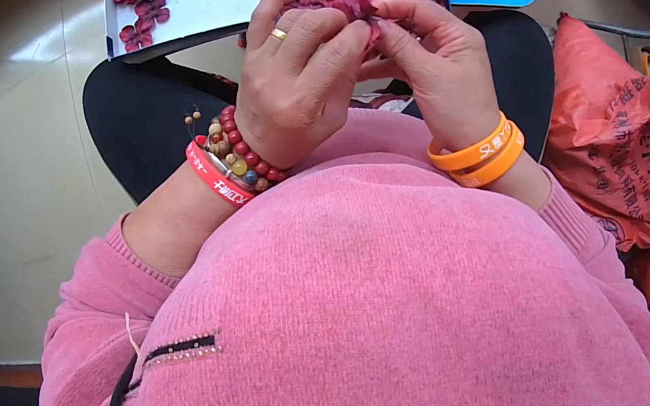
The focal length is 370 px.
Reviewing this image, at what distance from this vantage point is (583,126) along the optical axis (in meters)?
0.533

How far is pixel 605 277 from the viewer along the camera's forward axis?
9.30 inches

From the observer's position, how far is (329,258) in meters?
0.146

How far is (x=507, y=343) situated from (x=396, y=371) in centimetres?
4.8

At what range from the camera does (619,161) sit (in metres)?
0.551

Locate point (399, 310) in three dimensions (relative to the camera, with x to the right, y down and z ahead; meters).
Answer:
(0.029, 0.042, 0.137)

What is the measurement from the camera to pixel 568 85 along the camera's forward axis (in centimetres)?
58.1

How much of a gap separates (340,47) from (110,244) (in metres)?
0.216

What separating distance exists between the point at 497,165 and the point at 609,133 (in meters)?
0.473

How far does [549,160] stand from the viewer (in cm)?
60.9

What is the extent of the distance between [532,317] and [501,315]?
0.014 m

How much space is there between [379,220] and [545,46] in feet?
1.624

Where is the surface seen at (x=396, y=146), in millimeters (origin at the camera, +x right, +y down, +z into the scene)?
(56, -46, 286)

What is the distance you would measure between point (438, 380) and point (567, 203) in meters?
0.197

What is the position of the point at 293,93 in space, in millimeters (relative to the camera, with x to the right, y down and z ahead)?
(-18, -62, 199)

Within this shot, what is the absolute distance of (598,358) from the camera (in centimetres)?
11.8

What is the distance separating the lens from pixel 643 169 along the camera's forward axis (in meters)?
0.549

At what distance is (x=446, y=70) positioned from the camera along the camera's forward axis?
0.207 meters
